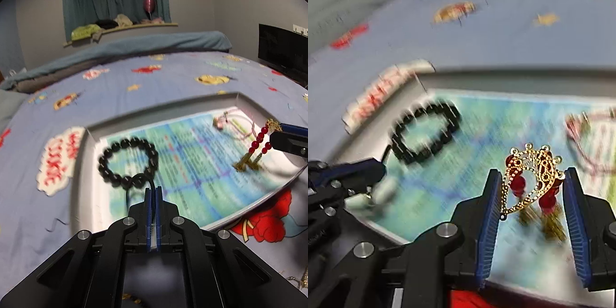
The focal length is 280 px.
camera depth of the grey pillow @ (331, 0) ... 77 centimeters
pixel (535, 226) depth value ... 18 centimeters
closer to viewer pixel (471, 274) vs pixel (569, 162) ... pixel (471, 274)
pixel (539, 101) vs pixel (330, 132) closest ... pixel (539, 101)
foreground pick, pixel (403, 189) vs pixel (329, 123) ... pixel (403, 189)
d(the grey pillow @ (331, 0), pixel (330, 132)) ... 67 centimeters
